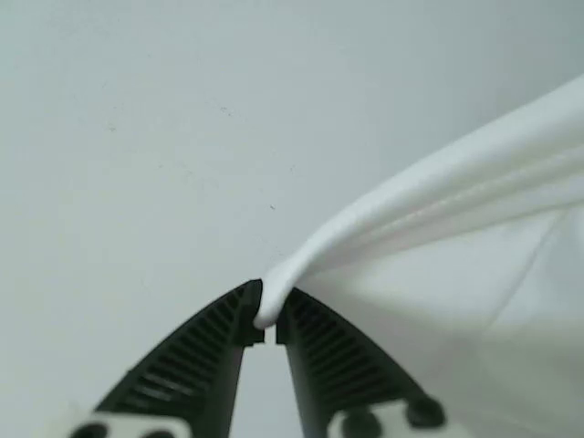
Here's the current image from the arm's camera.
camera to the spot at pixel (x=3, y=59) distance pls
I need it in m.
0.239 metres
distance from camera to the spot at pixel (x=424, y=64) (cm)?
27.0 centimetres
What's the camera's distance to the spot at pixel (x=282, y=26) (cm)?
25.4 centimetres
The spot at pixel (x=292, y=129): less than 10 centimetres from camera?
nope
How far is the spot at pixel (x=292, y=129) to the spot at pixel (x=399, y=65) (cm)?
8.1 centimetres
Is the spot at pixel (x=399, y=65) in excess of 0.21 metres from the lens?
yep
